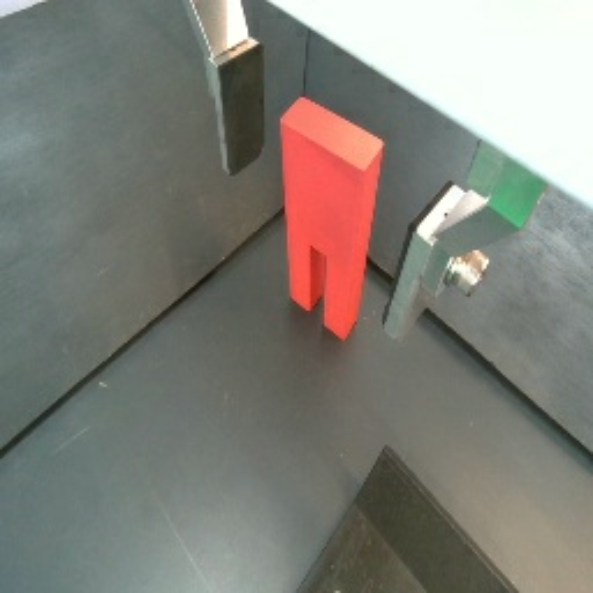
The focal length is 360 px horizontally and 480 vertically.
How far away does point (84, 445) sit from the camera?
0.942 feet

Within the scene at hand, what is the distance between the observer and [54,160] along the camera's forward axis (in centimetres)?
29.0

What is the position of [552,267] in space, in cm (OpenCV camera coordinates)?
(21.2, -1.9, 29.0)

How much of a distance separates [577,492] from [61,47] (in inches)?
18.87

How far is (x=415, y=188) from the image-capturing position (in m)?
0.344

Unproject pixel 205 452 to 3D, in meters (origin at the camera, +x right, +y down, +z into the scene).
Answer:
(-0.066, 0.091, 0.285)

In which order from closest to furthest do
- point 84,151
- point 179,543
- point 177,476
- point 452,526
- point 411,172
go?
point 452,526 < point 179,543 < point 177,476 < point 84,151 < point 411,172

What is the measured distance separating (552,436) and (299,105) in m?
0.278

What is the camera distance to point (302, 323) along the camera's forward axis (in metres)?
0.342

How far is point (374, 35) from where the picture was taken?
8.0 centimetres

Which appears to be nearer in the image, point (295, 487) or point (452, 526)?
point (452, 526)

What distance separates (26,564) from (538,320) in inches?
16.01

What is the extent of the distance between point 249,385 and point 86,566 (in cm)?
14.8

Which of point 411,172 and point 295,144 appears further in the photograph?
point 411,172

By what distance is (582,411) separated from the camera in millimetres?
277

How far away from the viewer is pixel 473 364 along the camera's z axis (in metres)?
0.321

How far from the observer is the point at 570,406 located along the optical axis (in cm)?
28.1

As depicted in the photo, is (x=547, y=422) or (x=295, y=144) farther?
(x=547, y=422)

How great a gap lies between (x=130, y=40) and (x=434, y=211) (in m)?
0.318

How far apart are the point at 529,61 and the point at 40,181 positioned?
0.330m

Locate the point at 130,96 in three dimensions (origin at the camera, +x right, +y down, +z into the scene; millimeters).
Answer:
(-140, -134, 317)

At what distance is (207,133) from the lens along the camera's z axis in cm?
35.4

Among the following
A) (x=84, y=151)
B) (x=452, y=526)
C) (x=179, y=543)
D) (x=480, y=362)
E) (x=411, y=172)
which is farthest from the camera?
(x=411, y=172)
